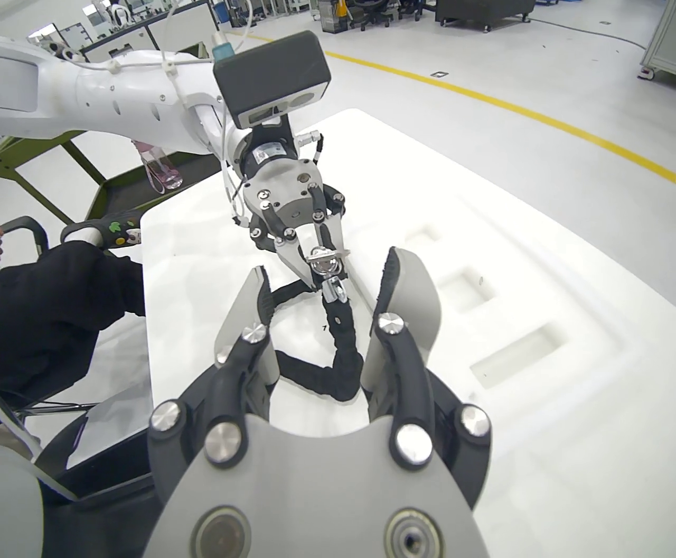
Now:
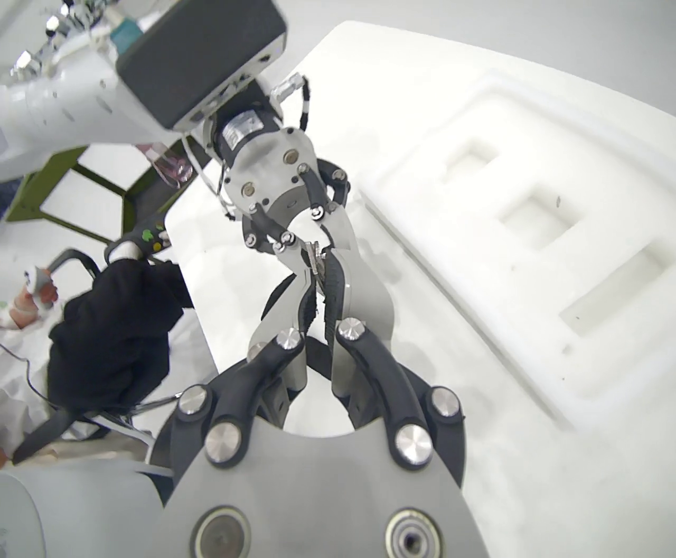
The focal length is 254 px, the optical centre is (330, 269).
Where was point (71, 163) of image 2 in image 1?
[65, 139]
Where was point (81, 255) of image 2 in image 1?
[37, 227]
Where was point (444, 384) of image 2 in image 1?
hidden
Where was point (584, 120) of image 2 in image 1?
[510, 227]
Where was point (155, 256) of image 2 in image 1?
[112, 250]
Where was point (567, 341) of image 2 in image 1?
[473, 390]
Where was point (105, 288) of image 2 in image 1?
[53, 264]
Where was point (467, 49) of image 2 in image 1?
[439, 157]
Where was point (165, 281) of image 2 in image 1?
[117, 276]
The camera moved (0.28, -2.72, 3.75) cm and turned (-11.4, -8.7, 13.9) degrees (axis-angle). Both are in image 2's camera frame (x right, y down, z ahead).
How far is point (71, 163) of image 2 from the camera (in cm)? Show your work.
Same point in image 1: (65, 139)
Lens distortion: too large to triangulate
Depth by eye ≈ 63.0 cm
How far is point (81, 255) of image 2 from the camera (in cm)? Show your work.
Same point in image 1: (37, 227)
Lens distortion: too large to triangulate
Depth by eye ≈ 75.0 cm
